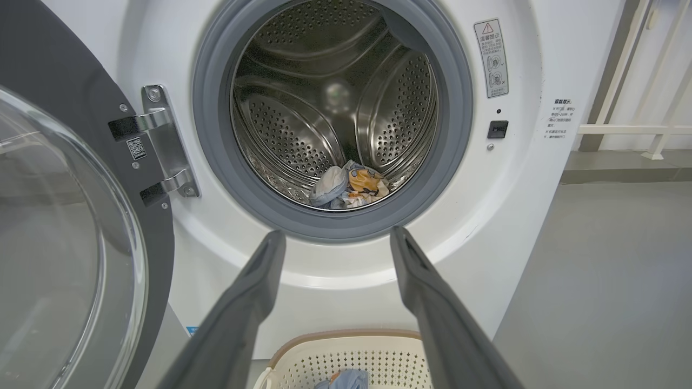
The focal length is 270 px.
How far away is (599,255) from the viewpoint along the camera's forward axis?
74.5cm

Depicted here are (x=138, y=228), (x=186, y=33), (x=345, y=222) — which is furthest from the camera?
(x=345, y=222)

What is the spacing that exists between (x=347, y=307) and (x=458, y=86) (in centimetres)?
36.4

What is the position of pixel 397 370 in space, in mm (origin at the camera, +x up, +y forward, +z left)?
(-322, 463, -94)

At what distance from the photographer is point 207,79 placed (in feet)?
0.938

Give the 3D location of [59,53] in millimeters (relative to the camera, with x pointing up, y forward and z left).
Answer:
(103, 191, 217)

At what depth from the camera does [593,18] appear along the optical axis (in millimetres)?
253

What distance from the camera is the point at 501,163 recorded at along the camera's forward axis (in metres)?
0.345

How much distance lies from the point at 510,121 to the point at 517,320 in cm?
49.8

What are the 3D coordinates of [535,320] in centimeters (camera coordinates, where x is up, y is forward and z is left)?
(-30.0, 58.3, -42.9)

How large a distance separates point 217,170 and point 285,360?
1.029 ft

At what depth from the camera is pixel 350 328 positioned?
46.7 centimetres

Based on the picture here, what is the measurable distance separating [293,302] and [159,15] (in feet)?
1.339

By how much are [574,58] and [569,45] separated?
1.7 cm

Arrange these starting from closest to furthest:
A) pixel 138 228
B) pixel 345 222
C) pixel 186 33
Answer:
pixel 138 228 → pixel 186 33 → pixel 345 222

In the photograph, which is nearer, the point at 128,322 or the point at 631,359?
the point at 128,322

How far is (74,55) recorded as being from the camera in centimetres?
20.3

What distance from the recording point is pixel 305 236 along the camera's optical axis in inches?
15.53

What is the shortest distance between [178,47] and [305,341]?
44.3 cm

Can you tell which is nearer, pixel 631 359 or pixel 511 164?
pixel 511 164

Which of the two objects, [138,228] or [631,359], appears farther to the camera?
[631,359]

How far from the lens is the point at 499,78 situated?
29.7cm

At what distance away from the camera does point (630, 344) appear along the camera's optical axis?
1.694ft
